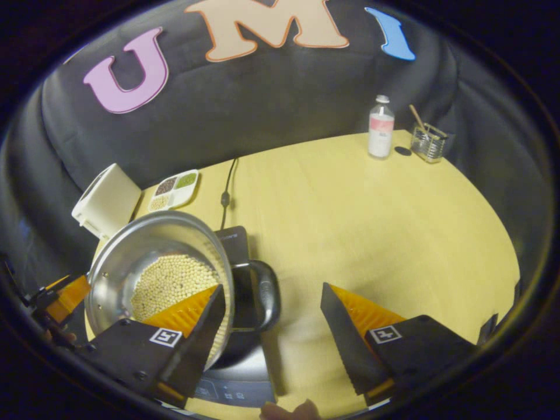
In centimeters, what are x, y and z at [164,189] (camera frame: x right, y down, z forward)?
(-33.7, -6.9, 46.6)

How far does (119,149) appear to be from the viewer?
0.378m

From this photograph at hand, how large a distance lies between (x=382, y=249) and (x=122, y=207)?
616 millimetres

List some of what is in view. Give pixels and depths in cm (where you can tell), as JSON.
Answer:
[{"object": "small bottle", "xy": [380, 128], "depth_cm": 36.0}, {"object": "glass holder", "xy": [430, 143]}, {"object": "power cord", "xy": [225, 194]}]

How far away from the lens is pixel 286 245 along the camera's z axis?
0.299 m

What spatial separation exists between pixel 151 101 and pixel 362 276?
0.613m

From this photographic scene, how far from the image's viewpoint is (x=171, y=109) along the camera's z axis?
34.2 centimetres

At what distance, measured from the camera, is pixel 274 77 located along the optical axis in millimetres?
334

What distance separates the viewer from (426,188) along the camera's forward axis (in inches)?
13.22

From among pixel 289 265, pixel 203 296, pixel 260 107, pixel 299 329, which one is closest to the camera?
pixel 203 296

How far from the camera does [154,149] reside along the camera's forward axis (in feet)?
1.375

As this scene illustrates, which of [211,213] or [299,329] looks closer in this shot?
[299,329]

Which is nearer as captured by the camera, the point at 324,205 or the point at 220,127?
the point at 324,205

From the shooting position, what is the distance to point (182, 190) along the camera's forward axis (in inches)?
17.45

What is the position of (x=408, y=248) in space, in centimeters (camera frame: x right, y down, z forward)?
(21.7, 7.1, 25.5)

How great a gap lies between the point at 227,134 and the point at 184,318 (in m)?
0.477

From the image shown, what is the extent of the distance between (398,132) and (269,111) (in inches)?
19.02

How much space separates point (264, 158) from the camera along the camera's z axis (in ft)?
1.628
